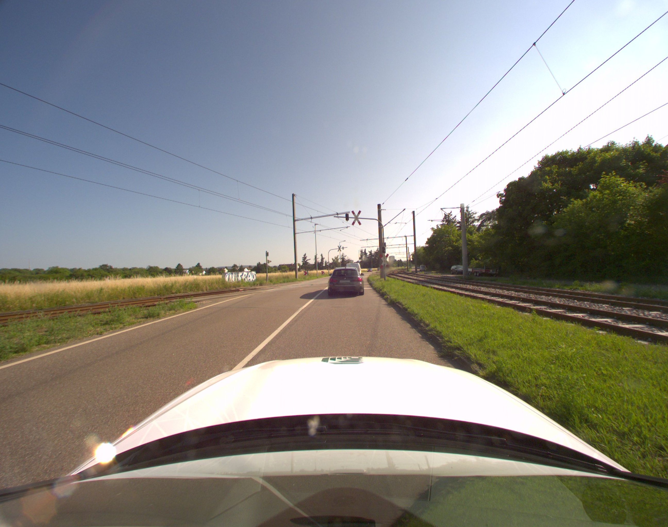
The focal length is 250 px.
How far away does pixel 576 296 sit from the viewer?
9.23m

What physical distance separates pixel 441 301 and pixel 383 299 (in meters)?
3.36

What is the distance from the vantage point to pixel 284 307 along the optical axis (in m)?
9.19

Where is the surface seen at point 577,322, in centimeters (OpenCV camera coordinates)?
(529, 133, 555)

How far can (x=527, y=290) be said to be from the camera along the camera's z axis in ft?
38.7

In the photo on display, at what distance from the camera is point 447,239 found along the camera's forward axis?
52633mm

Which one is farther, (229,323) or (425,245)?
(425,245)

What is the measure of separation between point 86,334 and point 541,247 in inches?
1173

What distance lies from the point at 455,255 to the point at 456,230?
22.4ft

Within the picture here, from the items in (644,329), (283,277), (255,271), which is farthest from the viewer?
(283,277)

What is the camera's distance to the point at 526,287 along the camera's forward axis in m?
14.0

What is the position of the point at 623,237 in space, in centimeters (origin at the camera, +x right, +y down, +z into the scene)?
(1833, -153, 1607)

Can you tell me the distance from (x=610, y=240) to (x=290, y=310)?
21.3m

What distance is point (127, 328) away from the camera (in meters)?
6.50

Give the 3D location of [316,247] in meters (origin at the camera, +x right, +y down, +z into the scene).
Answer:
(-3.66, -2.32, 41.22)

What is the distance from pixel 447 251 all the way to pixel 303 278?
33124 millimetres

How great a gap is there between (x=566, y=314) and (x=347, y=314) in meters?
5.99

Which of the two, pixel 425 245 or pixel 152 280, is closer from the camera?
pixel 152 280

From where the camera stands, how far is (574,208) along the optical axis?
1790 cm

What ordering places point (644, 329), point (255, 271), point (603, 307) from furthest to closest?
point (255, 271), point (603, 307), point (644, 329)

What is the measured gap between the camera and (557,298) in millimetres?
9180

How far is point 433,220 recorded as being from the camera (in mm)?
24429

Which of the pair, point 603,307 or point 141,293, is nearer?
point 603,307
